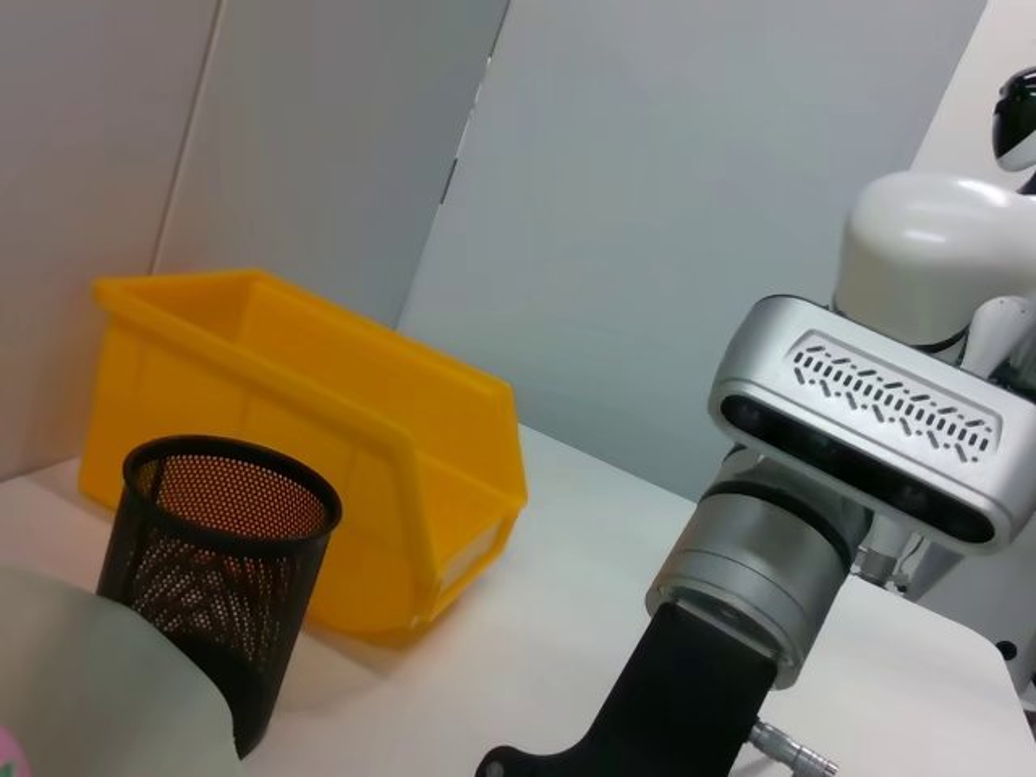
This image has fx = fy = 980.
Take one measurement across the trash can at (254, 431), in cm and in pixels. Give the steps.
Physical size ≈ 24.1 cm
Edge pixels: (98, 361), (504, 545)
Size in the image = √((504 - 98)² + (545 - 361)²) = 446 px
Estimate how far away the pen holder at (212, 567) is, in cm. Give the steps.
Physical size ≈ 7.6 cm
Edge pixels: (107, 550), (301, 619)
Size in the image = √((301 - 107)² + (619 - 550)²) = 206 px
Distance = focal length × physical size / size in the image = 980 × 7.6 / 206 = 36.2 cm
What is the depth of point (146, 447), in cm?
38.7
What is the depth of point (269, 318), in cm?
61.1
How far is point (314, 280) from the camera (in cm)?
75.9
